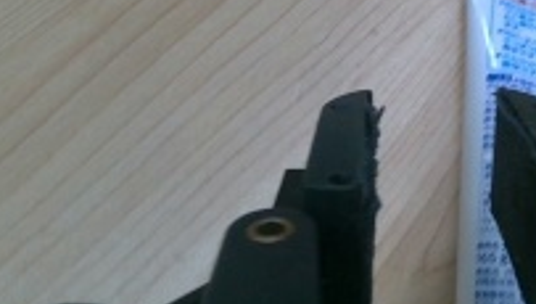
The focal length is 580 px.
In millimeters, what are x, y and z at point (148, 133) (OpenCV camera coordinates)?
(-37, -6, 194)

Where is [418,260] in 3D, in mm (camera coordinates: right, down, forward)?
(46, 33, 171)

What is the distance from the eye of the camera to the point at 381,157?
180 mm

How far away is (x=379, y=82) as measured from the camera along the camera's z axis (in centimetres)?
18.5

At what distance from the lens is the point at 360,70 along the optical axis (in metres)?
0.187

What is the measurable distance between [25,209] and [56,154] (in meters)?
0.019

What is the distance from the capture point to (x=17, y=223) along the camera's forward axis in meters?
0.194

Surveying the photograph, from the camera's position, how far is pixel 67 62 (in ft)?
0.670

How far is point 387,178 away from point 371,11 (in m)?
0.058

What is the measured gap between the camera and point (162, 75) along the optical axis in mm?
198

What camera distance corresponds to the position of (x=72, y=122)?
0.652 feet

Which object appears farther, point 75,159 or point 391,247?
point 75,159

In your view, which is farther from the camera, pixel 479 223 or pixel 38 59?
pixel 38 59

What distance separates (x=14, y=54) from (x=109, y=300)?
8.9 cm

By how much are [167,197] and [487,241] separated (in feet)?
0.324

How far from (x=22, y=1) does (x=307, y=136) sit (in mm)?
111

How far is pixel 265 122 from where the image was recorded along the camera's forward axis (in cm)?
18.8

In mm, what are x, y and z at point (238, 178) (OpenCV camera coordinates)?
(-8, 8, 186)

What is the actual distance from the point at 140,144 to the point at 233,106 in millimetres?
31

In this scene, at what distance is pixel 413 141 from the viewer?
17.9cm
